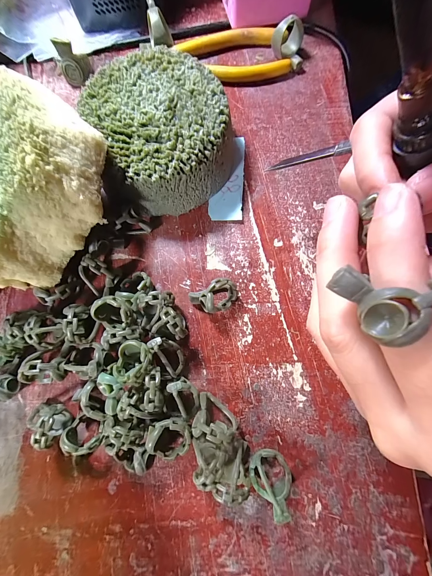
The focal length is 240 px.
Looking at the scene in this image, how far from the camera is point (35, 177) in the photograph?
0.388 ft

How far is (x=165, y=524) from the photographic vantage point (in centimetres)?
15.0

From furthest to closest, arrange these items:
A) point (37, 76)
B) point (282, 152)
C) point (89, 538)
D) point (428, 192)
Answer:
point (37, 76) > point (282, 152) > point (89, 538) > point (428, 192)

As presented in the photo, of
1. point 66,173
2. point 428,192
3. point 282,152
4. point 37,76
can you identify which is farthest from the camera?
point 37,76

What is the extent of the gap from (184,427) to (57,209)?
0.14 meters

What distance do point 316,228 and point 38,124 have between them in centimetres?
18.0

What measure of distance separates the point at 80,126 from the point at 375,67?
1.732 ft

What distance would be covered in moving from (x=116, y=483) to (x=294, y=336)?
15.1 cm

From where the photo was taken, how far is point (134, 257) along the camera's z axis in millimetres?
185

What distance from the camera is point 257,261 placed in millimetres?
180

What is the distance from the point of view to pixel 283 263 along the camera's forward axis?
0.589 ft

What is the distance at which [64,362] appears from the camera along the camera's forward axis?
160 mm

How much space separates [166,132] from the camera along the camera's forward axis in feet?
0.49

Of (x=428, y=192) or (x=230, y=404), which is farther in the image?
(x=230, y=404)

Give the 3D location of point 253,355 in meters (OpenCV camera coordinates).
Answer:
(0.026, 0.047, 0.167)

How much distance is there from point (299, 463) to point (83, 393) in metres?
0.14

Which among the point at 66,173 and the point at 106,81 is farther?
the point at 106,81

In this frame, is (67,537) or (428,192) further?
(67,537)

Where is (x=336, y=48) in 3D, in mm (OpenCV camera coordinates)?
(106, -211, 213)

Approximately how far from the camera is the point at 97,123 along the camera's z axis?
154 mm

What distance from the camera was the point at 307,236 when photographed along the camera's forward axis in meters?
0.18

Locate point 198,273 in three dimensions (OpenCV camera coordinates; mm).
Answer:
(-13, -11, 180)

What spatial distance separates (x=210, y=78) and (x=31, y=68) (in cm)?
18.2
